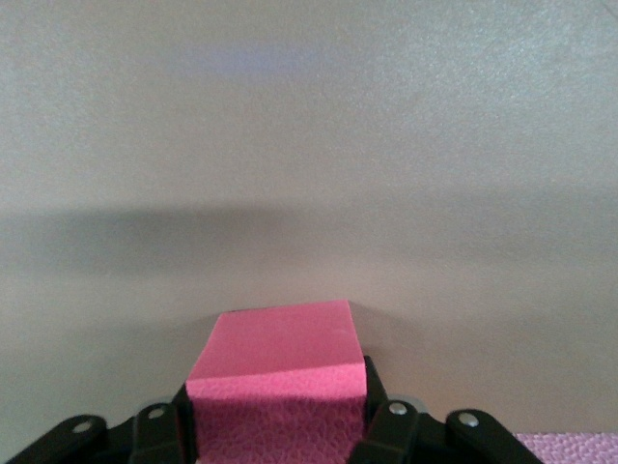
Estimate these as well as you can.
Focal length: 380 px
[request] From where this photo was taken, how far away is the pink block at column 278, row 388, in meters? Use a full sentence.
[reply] The picture puts the pink block at column 278, row 388 at a depth of 0.118 m.
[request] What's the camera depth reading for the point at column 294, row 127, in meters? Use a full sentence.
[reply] The distance from the camera to the point at column 294, row 127 is 0.157 m.
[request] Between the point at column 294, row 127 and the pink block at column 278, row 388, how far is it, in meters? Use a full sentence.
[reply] Between the pink block at column 278, row 388 and the point at column 294, row 127, the distance is 0.101 m.
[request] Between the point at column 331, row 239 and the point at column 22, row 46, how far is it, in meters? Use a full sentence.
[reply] The distance from the point at column 22, row 46 to the point at column 331, row 239 is 0.154 m.
